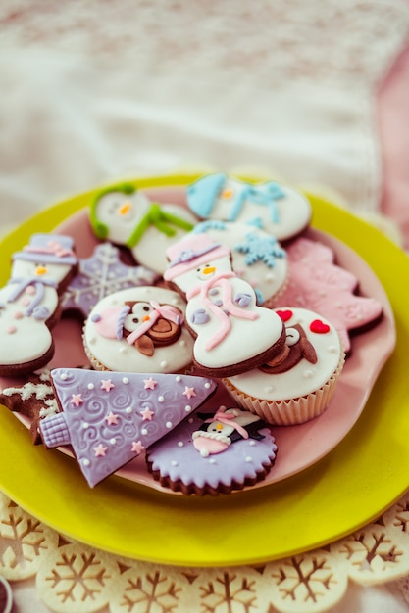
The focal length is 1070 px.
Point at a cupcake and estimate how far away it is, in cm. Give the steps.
Pixel: (294, 372)
Edges: (259, 416), (332, 324)
Size in pixels = sqrt((332 - 259)^2 + (416 - 324)^2) = 117 px
Physical size: about 6.4 cm
Depth = focal length * physical size / size in pixels = 1070 * 6.4 / 117 = 58.5 cm
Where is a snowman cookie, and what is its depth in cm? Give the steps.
Pixel: (222, 309)
Edges: (182, 240), (253, 366)
Size in pixels = sqrt((253 - 182)^2 + (366 - 240)^2) = 145 px
Physical size: about 7.9 cm
Depth = focal length * physical size / size in pixels = 1070 * 7.9 / 145 = 58.3 cm
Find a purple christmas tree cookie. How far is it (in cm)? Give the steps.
Pixel: (117, 413)
Edges: (42, 435), (215, 388)
Size in pixels = sqrt((215 - 42)^2 + (435 - 388)^2) = 179 px
Physical size: about 9.4 cm
Depth = focal length * physical size / size in pixels = 1070 * 9.4 / 179 = 56.2 cm
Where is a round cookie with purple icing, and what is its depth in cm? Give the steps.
Pixel: (213, 452)
Edges: (148, 466), (274, 440)
Size in pixels = sqrt((274 - 148)^2 + (466 - 440)^2) = 129 px
Physical size: about 6.7 cm
Depth = focal length * physical size / size in pixels = 1070 * 6.7 / 129 = 55.6 cm
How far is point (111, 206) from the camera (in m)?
0.695
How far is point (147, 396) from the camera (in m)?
0.571
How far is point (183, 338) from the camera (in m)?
0.606
